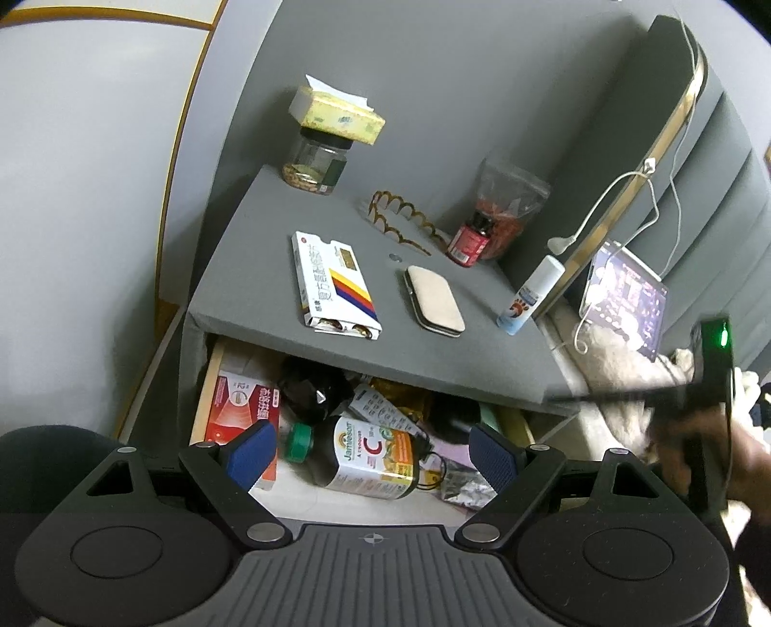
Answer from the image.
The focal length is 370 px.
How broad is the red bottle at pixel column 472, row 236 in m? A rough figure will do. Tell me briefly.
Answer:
Just about 0.05 metres.
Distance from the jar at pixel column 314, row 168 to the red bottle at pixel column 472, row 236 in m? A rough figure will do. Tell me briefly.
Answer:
About 0.28 metres.
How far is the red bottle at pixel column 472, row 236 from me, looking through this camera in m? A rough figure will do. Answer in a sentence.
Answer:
It's 0.58 metres away.
